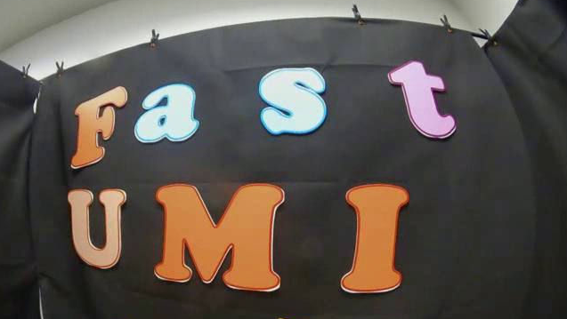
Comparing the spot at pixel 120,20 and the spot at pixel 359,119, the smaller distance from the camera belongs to the spot at pixel 359,119.
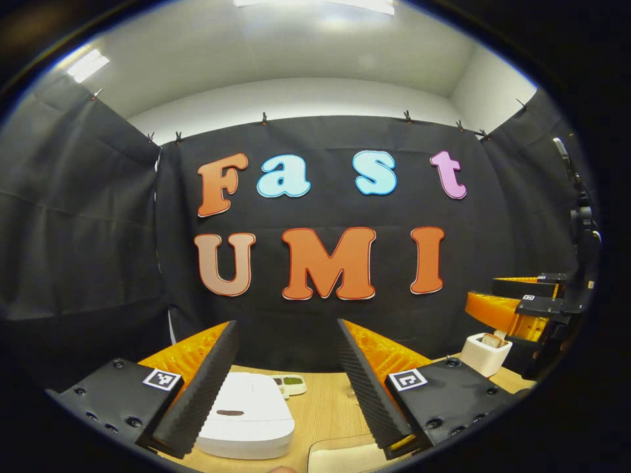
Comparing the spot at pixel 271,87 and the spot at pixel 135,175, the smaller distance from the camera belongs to the spot at pixel 135,175.
